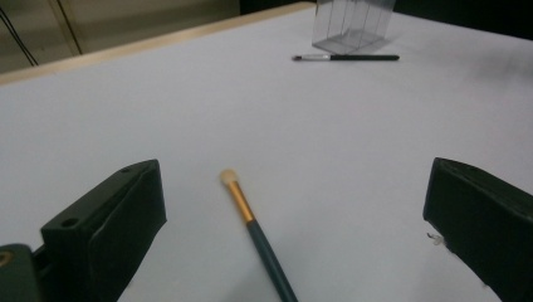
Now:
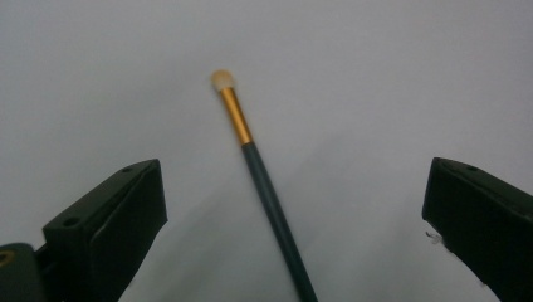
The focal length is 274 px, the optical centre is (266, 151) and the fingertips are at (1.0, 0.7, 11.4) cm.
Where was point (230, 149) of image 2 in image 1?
[236, 227]
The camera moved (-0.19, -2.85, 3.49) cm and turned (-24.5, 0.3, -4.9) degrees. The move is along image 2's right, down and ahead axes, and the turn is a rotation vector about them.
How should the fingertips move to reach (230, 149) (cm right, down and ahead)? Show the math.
Same point in image 1: (236, 227)
Lens distortion: small
Without the rotation = (236, 227) rotated by (24.5, -0.3, 4.9) degrees = (234, 105)
Disparity in y = 105 − 149 = -44 px
Pixels from centre = 105 − 151 = -46 px
Depth = (focal length × move down − pixels from centre × move ahead) ÷ disparity = (274 × (-2.85) − (-46) × 3.49) ÷ (-44) = (-780.9 − (-160.54)) ÷ (-44) = -620.36 ÷ (-44) = 14.1 cm
Right of the camera = (x − centre x) × depth ÷ focal length = (230 − 266) × 14.1 ÷ 274 = -1.9 cm
Down from the camera = (y − centre y) × depth ÷ focal length = (149 − 151) × 14.1 ÷ 274 = -0.1 cm
Offset = (right, down, depth) − fingertips = (-1.9, -0.1, 14.1) − (1.0, 0.7, 11.4) = (-2.9, -0.8, 2.7) cm
Would closing now pinch that exact spot? no
